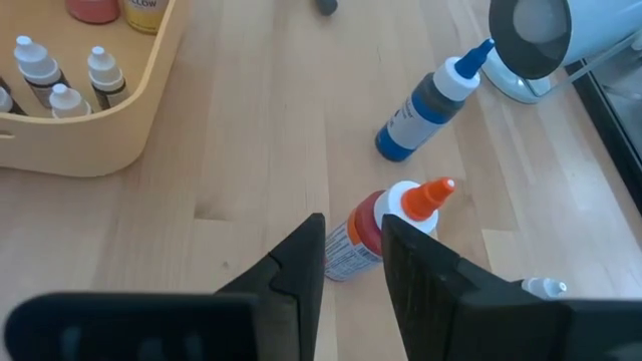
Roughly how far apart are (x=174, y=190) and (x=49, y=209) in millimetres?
65

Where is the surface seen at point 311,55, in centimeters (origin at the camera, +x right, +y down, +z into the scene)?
(-1.0, -11.9, 30.9)

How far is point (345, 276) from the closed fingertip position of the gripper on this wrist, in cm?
10.5

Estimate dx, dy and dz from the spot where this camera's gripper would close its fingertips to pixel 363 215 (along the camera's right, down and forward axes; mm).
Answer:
(10, -1, 55)

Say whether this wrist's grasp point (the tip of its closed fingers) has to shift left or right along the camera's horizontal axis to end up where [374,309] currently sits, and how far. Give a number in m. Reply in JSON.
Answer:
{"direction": "right", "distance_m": 0.024}

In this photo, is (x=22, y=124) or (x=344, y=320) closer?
(x=22, y=124)

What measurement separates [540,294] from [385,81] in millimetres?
224

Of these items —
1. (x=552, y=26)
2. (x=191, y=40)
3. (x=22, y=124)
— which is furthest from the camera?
(x=552, y=26)

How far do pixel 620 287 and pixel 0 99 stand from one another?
1.613ft

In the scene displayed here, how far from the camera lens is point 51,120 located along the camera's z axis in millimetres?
130

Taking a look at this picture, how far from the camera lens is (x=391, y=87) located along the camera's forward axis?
32.6cm

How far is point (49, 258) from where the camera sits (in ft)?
0.557

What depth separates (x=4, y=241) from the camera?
0.167 metres

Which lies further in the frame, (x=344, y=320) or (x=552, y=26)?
(x=552, y=26)

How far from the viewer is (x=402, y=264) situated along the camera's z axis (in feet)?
0.271

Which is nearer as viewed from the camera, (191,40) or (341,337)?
(341,337)

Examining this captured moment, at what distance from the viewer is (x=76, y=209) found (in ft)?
0.605

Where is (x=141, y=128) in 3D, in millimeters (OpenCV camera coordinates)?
(-99, -28, 177)

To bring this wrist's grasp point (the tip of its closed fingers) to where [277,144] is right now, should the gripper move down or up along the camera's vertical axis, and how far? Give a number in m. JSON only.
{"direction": "up", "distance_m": 0.046}

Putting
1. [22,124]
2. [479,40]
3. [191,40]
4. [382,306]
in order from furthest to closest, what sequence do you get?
[479,40]
[191,40]
[382,306]
[22,124]

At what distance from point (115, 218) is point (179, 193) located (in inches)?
1.45

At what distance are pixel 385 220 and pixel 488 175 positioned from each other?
0.845 ft

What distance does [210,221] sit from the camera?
0.203 meters

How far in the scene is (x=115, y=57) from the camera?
0.237m

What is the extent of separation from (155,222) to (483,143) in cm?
30.7

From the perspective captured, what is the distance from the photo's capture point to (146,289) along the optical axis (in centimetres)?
17.4

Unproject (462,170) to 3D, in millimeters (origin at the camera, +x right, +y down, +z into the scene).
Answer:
(132, -9, 306)
